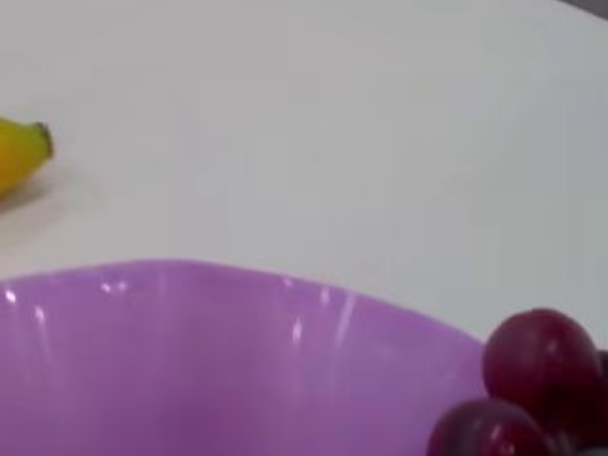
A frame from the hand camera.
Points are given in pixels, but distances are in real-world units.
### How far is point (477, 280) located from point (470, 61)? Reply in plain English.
Roughly 16.0 cm.

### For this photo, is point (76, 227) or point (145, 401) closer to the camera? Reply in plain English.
Looks like point (145, 401).

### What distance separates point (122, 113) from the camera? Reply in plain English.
44.2 cm from the camera.

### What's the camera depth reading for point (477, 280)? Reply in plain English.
38.6 cm or so.

